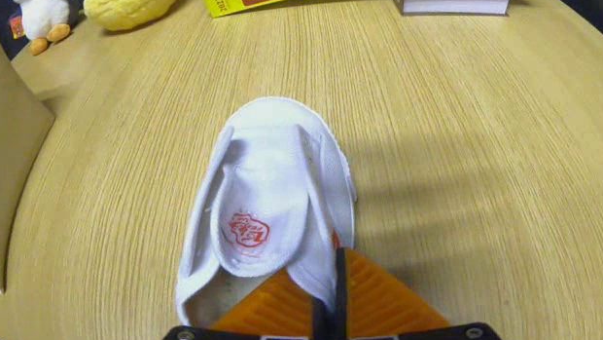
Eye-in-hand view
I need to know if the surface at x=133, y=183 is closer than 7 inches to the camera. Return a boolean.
False
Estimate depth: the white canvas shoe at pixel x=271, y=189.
That's 6.1 inches.
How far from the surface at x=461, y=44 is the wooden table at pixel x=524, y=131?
About 5.4 inches apart.
